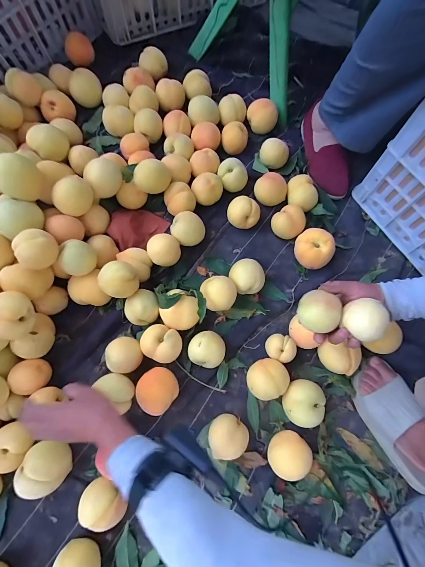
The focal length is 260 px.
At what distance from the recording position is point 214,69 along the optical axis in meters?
0.71

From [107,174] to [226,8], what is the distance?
1.502ft

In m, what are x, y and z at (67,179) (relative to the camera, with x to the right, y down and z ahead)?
(-0.252, -0.179, 0.467)

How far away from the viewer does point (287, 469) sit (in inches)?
16.65

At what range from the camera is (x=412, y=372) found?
499 mm

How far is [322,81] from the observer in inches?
27.31

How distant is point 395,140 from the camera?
481 mm

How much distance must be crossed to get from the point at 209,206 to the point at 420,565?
2.425ft

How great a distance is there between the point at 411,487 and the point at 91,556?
0.55 m

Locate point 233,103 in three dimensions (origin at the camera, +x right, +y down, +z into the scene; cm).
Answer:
(5.2, -41.8, 62.0)

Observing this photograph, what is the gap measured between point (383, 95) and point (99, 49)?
0.72 meters

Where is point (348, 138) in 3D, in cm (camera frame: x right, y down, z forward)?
(28.6, -30.1, 54.5)

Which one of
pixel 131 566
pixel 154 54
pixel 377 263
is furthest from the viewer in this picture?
pixel 154 54

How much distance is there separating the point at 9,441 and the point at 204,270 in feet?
1.46

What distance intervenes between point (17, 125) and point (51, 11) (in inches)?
11.65

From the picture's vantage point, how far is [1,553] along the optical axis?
1.369 ft

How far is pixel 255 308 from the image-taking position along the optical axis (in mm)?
536

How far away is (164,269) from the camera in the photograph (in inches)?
21.76

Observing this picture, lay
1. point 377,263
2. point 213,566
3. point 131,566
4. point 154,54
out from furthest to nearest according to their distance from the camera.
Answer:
point 154,54 > point 377,263 > point 131,566 > point 213,566

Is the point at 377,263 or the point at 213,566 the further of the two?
the point at 377,263

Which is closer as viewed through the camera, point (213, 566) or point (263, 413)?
point (213, 566)

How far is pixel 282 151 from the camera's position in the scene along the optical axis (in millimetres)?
605

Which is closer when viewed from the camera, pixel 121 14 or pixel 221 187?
pixel 221 187
